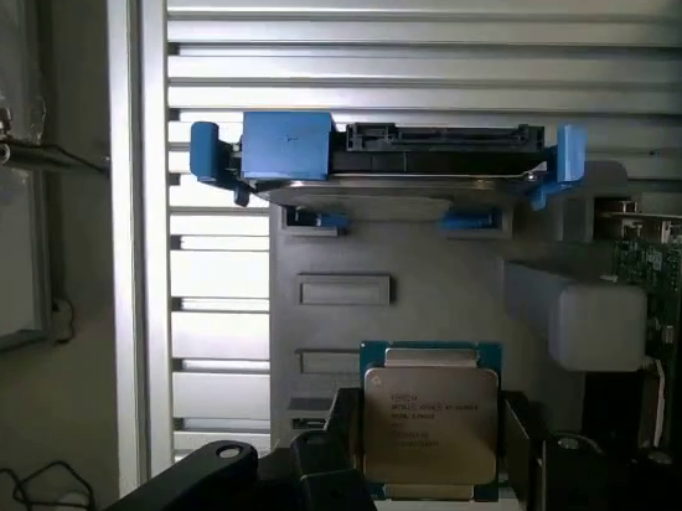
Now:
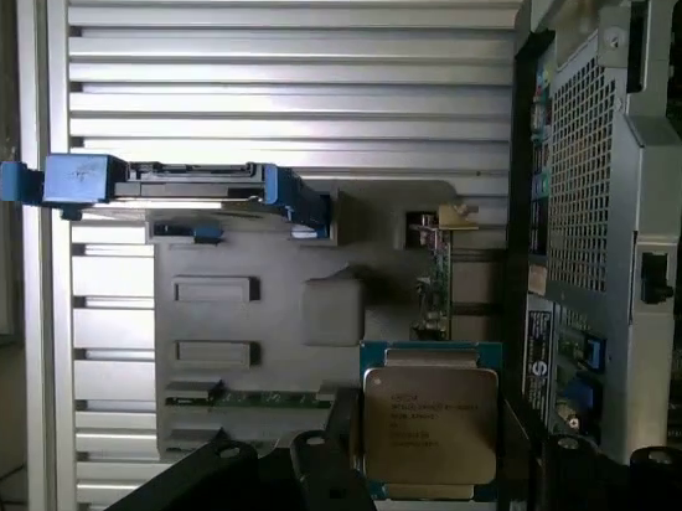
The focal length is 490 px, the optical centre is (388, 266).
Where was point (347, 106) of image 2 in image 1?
[500, 72]
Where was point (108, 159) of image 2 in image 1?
[330, 121]
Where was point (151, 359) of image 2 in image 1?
[264, 371]
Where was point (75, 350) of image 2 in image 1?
[172, 359]
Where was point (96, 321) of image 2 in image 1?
[195, 326]
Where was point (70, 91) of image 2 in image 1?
[167, 53]
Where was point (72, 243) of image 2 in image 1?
[170, 235]
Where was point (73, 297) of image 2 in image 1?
[171, 297]
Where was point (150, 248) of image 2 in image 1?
[265, 241]
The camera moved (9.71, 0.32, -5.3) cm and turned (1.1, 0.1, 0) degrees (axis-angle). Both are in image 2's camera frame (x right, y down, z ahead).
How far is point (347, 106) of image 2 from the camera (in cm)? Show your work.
Match in image 1: (500, 72)
Lens distortion: small
With the camera's turn undone = (500, 72) rotated by (-1.1, -0.1, 0) degrees = (498, 83)
Disparity in x = 498 - 347 = 151 px
Pixels from centre = 498 - 388 = 110 px
Depth = (focal length * move right - pixels from centre * move ahead) / disparity = (490 * 9.71 - 110 * (-5.3)) / 151 = (4757.9 - (-583)) / 151 = 5340.9 / 151 = 35.4 cm
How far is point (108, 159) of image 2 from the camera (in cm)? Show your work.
Match in image 1: (330, 121)
Lens distortion: small
With the camera's turn undone = (330, 121) rotated by (-1.1, -0.1, 0) degrees = (329, 131)
Disparity in x = 329 - 108 = 221 px
Pixels from centre = 329 - 388 = -59 px
Depth = (focal length * move right - pixels from centre * move ahead) / disparity = (490 * 9.71 - (-59) * (-5.3)) / 221 = (4757.9 - 312.7) / 221 = 4445.2 / 221 = 20.1 cm
